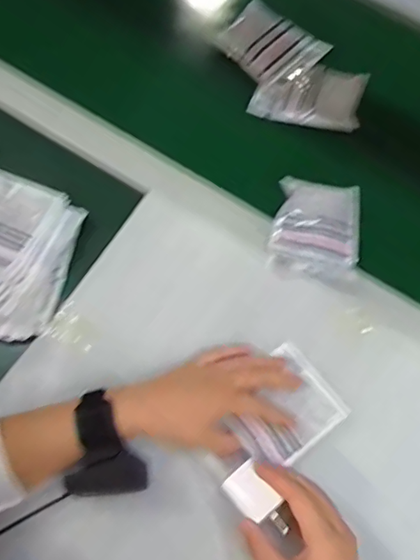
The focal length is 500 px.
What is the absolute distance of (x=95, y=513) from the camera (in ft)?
1.508

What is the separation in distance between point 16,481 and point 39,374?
10.8 centimetres

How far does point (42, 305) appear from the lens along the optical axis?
541 mm

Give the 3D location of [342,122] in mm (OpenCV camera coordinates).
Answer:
(167, -197, 628)

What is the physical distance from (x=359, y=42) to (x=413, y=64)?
89 mm

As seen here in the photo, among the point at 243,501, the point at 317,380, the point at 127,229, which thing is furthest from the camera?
the point at 127,229

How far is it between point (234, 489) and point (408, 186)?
56.6 cm

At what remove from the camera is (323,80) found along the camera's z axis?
0.650 metres

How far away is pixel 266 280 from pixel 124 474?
24.3 centimetres

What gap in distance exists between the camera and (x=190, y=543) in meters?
0.459

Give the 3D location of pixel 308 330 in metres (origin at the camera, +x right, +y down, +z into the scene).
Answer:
(0.106, 0.055, 0.538)

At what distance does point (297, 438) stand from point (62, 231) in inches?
12.93

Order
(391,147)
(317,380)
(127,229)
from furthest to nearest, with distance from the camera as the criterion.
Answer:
(391,147) > (127,229) > (317,380)

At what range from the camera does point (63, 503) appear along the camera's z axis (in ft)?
1.491

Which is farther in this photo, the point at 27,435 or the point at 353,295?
the point at 353,295

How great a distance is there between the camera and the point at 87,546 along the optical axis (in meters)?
0.454

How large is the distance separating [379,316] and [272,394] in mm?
150

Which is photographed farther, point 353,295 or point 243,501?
point 353,295

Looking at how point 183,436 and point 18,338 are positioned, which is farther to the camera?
point 18,338

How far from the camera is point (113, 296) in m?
0.550

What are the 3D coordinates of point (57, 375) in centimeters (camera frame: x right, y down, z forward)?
(-15.5, 9.8, 51.8)

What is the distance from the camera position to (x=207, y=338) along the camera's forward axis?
54.0 cm

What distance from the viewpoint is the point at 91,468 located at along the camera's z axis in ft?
1.456
